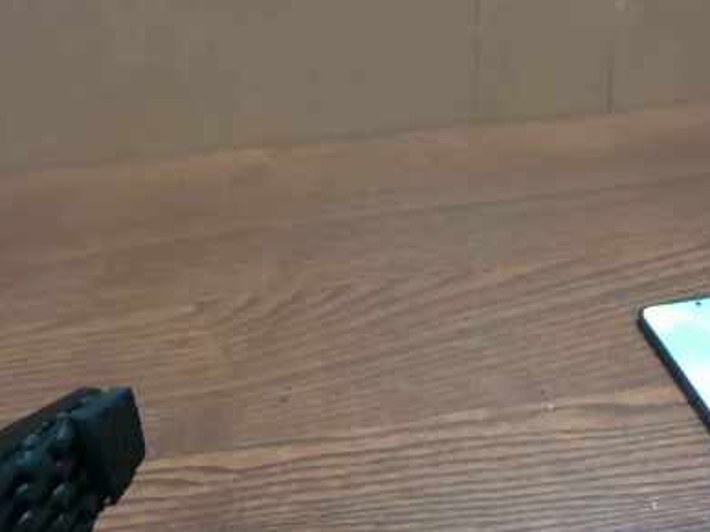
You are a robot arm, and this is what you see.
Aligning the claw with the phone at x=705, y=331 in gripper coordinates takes 16.7 centimetres right and 13.7 centimetres down.
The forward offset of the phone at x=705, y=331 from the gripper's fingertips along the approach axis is 20.2 centimetres.
